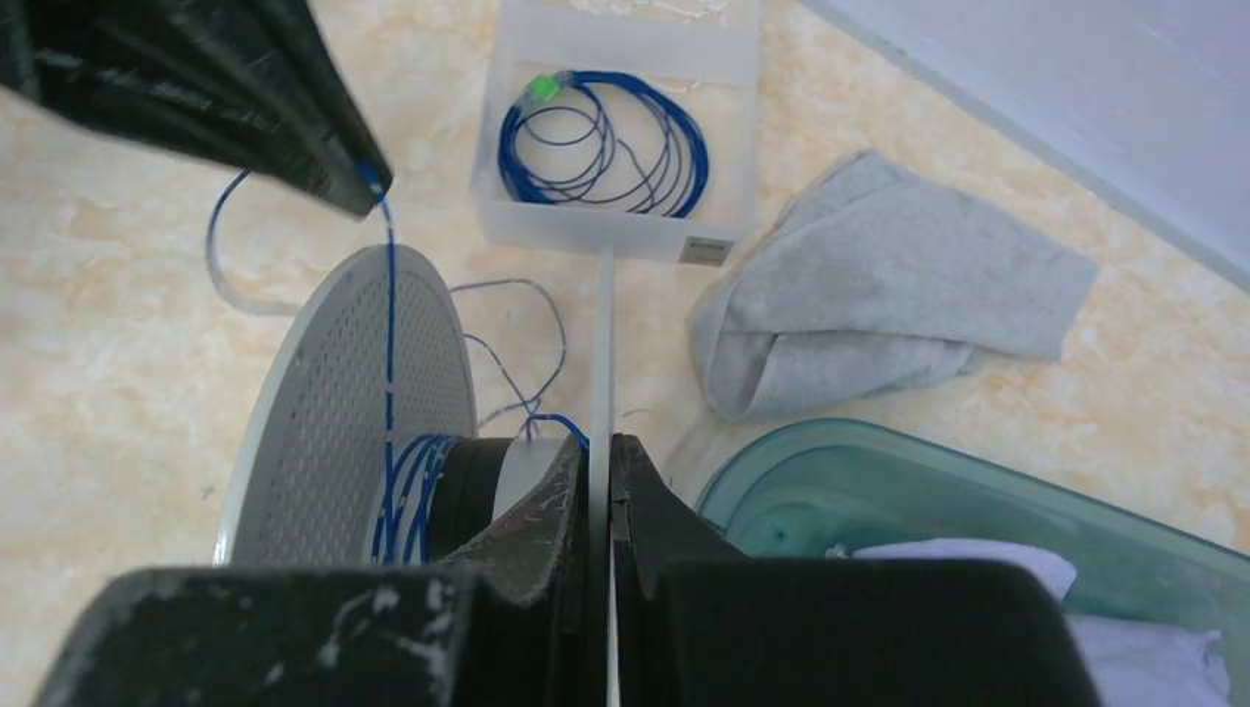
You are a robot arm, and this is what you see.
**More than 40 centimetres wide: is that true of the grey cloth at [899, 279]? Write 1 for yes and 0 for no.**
0

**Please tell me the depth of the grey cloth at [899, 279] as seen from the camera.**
38.7 centimetres.

